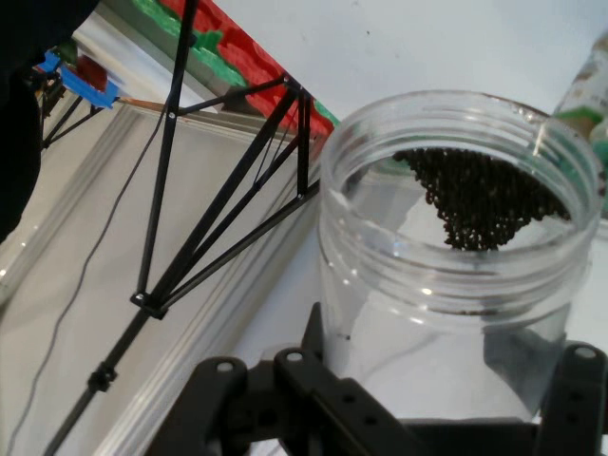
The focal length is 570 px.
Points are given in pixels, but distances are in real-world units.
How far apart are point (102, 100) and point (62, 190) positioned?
3.250 feet

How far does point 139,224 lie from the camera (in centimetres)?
200.3

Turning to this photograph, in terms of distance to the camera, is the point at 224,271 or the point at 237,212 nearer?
the point at 237,212

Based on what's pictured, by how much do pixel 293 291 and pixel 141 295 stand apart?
0.30m

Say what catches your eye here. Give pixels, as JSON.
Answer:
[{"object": "jar", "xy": [455, 284]}, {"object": "grains", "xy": [480, 203]}]

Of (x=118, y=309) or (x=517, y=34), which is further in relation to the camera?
(x=118, y=309)

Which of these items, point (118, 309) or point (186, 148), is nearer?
point (118, 309)

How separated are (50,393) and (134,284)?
17.23 inches

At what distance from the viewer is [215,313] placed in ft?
3.79

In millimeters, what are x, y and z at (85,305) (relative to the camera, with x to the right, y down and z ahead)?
(-744, 264, 1977)

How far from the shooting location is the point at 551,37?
40.2 centimetres

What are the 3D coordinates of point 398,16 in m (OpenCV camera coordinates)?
(0.081, -0.181, 0.495)

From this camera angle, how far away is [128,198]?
221.5 centimetres

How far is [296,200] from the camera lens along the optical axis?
87.6 cm

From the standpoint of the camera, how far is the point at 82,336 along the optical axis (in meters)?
1.87

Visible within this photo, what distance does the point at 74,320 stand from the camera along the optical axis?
6.486 ft

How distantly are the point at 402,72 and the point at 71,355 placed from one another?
1.63 meters

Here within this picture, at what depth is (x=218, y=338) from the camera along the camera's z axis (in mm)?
1155
